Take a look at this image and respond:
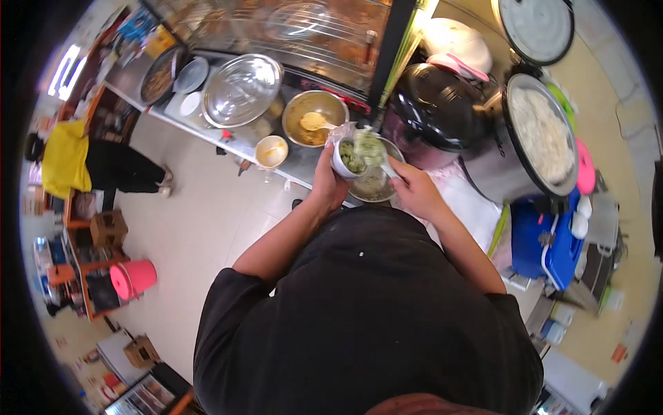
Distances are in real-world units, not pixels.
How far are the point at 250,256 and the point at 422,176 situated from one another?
36.7 cm

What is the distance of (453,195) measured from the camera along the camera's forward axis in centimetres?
63.2

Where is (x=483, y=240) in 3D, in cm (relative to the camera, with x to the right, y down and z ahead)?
(48.5, 11.6, 63.8)

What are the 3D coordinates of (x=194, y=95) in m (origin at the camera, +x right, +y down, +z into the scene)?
(-0.505, -0.368, 0.492)

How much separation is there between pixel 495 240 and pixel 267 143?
2.848 ft

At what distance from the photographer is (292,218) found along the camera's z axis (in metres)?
0.407

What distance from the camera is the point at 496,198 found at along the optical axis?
0.641 meters

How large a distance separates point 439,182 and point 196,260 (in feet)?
6.548

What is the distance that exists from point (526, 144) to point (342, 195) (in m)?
0.542

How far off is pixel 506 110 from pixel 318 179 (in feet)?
1.590

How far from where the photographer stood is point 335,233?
14.47 inches

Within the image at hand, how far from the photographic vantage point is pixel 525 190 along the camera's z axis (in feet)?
1.907

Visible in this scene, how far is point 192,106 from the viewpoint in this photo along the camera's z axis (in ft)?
1.625

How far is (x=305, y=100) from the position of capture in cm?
59.7

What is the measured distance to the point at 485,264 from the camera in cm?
34.6

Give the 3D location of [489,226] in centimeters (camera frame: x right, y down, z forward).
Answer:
(51.1, 6.9, 64.0)

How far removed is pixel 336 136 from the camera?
426 mm
